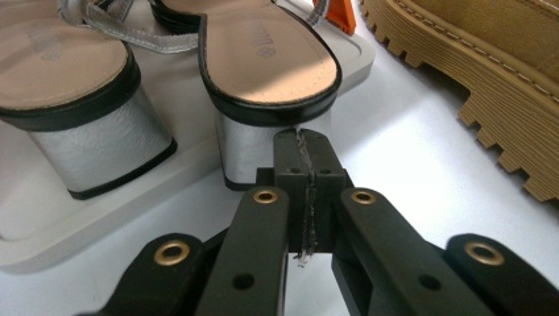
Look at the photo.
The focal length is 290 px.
What's the camera's distance to the spot at pixel <46, 223>? Measure in centimeters. Leave out the unit.
12.1
Along the viewing direction, how far away is the spot at pixel <330, 261>? Measure in centimeters. Leave out the unit.
12.3
What's the 3D distance the spot at pixel <169, 63> to the spot at pixel <46, 223>? Measure in centimeters. Leave out the unit.
11.5
Nearer to camera: the spot at pixel <418, 71>, or the spot at pixel <293, 104>?
spot at pixel <293, 104>
